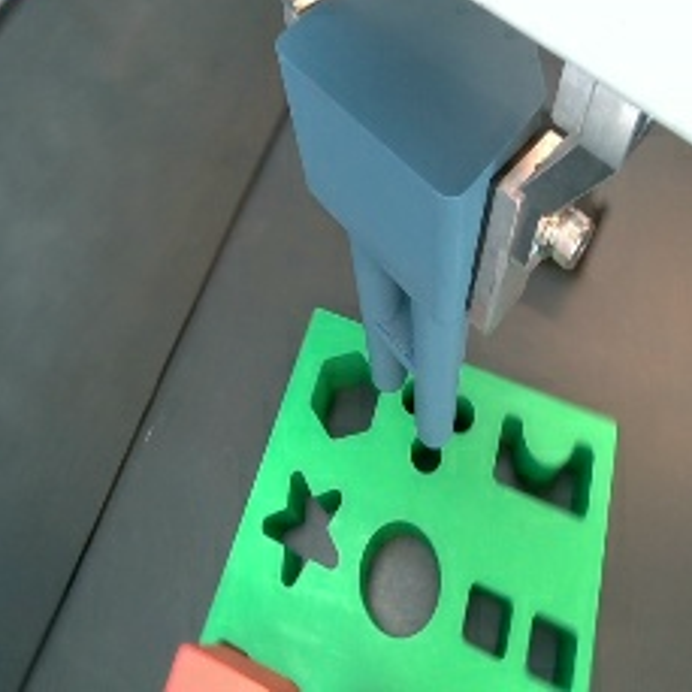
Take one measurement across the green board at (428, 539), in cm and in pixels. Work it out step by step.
True size ≈ 22.6 cm
Edge pixels: (259, 481), (596, 597)
Size in pixels = √((596 - 259)² + (597 - 481)²) = 356 px
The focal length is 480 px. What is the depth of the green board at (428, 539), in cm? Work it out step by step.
Depth = focal length · true size / size in pixels = 480 · 22.6 / 356 = 30.5 cm
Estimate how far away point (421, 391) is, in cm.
20.2
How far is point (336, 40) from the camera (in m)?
0.134
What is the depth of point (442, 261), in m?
0.130
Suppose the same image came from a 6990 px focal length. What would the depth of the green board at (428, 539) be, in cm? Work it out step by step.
Depth = focal length · true size / size in pixels = 6990 · 22.6 / 356 = 443.7 cm
